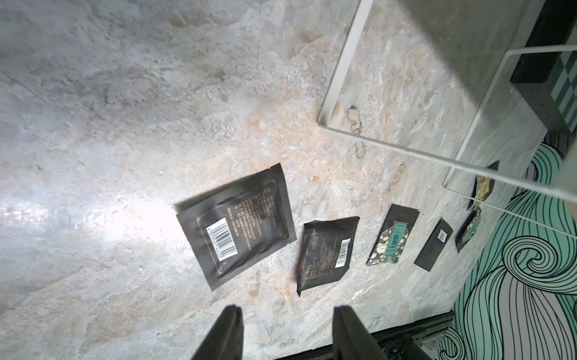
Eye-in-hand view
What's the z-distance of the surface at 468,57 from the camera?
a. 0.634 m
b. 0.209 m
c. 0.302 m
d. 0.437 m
c
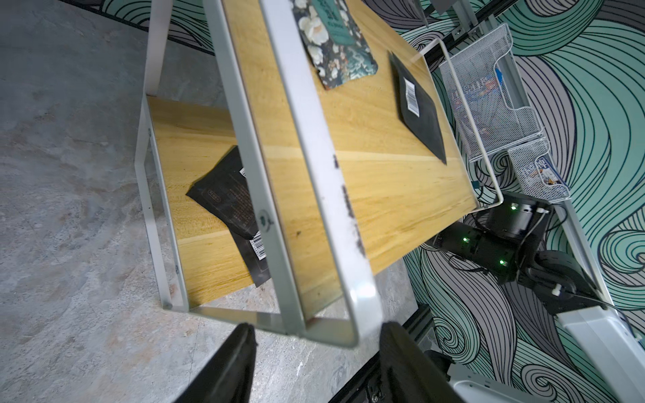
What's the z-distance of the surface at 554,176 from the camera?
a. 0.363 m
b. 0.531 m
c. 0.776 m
b
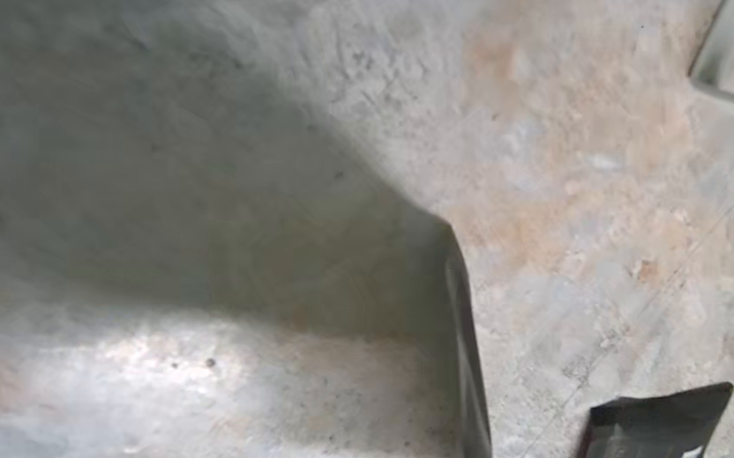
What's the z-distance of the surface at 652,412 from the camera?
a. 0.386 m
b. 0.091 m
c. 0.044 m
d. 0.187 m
d
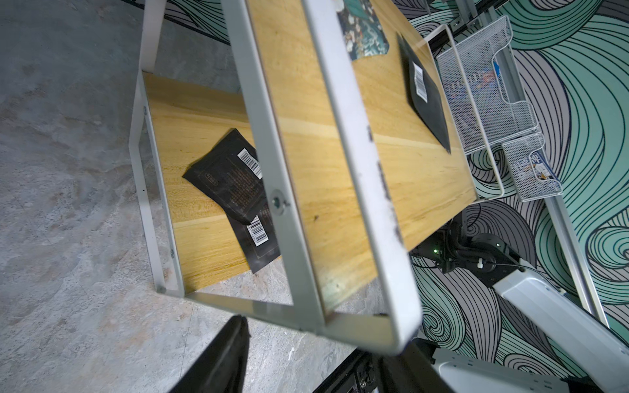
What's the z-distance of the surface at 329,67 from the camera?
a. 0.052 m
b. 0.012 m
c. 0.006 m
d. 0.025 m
a
